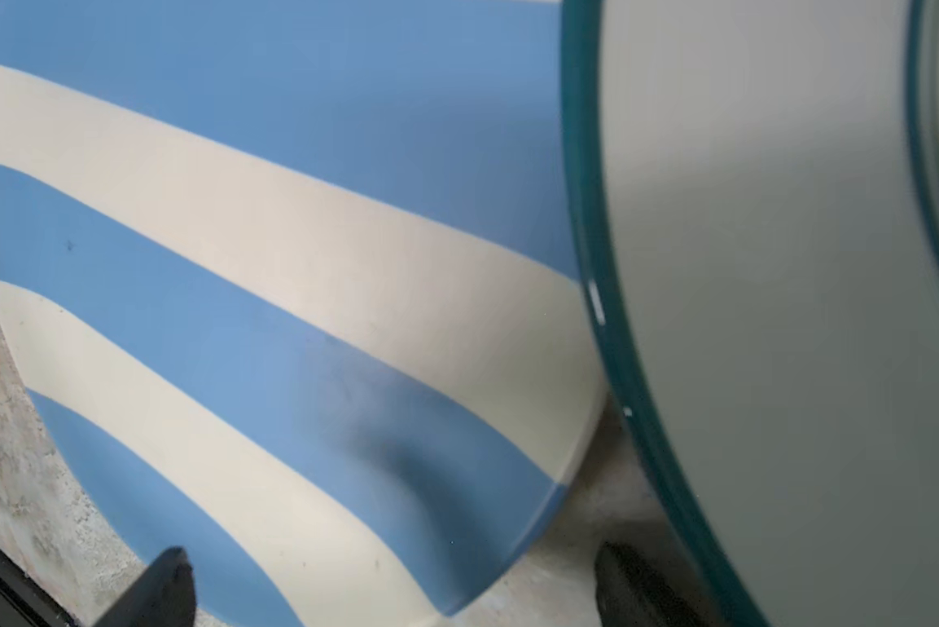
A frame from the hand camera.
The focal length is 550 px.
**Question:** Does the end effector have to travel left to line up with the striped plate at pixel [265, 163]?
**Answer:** yes

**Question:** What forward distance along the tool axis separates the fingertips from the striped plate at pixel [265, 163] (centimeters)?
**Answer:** Something like 5.7cm.

